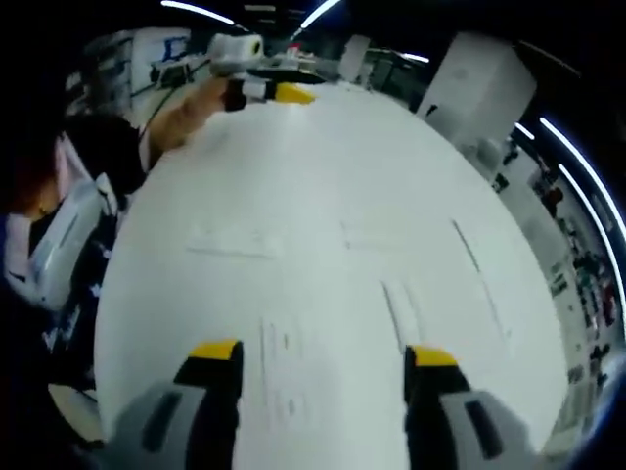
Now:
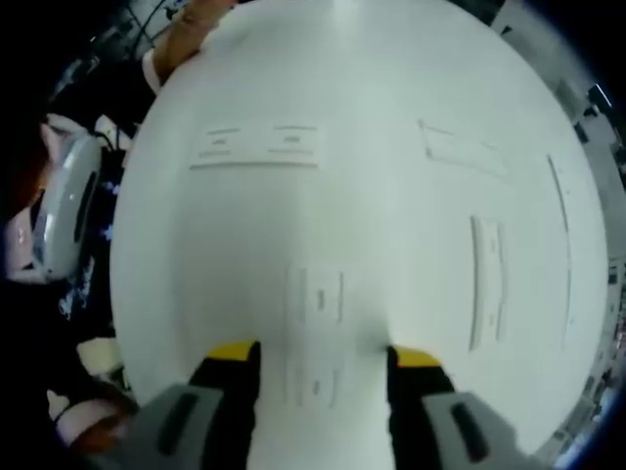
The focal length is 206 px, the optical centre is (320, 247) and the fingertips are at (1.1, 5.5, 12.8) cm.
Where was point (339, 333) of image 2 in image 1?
[303, 366]
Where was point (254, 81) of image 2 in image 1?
[229, 190]
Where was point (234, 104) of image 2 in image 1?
[215, 206]
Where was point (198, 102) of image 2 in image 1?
[187, 196]
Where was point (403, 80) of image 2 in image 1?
[331, 193]
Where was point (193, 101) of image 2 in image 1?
[182, 194]
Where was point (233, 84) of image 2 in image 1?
[214, 189]
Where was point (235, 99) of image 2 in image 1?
[216, 202]
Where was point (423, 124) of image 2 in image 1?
[344, 225]
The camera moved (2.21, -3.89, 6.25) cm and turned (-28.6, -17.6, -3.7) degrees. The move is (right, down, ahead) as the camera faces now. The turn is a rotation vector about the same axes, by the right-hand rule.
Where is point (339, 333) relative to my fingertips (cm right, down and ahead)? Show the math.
Match in image 1: (303, 366)
Lens distortion: too large to triangulate
Depth by eye ≈ 11.8 cm
Right of the camera ≈ 1.2 cm
Down from the camera ≈ 5.2 cm
From the fingertips = (right, down, depth) − fingertips = (1.2, 5.2, 11.8) − (1.1, 5.5, 12.8) = (0.1, -0.3, -1.0) cm
Between the fingers? yes
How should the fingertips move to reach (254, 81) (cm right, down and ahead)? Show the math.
Match in image 1: (229, 190)
Lens distortion: too large to triangulate
Depth by eye ≈ 13.9 cm
Right of the camera ≈ -6.2 cm
Down from the camera ≈ -15.6 cm
From the fingertips = (right, down, depth) − fingertips = (-6.2, -15.6, 13.9) − (1.1, 5.5, 12.8) = (-7.3, -21.1, 1.1) cm
Between the fingers? no
